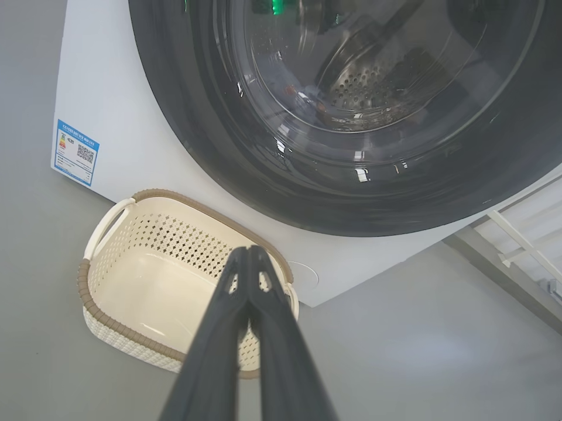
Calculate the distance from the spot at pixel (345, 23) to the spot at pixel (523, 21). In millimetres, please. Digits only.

162

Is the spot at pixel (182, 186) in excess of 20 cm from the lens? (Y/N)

Y

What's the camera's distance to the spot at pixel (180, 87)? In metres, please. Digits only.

0.306

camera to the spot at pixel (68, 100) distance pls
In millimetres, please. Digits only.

364

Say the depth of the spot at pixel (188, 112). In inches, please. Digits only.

12.8

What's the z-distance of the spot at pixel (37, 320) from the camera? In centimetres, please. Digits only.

34.9

